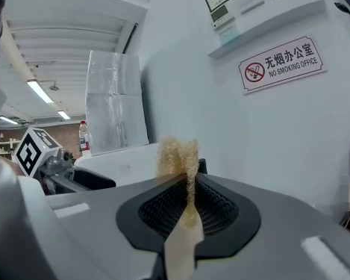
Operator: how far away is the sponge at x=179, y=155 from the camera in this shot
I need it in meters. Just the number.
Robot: 0.118
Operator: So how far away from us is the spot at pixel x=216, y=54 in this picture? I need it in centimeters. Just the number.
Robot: 31.7
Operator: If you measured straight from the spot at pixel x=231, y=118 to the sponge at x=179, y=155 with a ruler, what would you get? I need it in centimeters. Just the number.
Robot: 31.7
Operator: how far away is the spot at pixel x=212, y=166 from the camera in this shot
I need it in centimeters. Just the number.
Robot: 46.3
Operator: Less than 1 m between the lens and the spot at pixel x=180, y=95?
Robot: yes
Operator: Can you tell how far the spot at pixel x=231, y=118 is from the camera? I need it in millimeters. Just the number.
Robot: 355
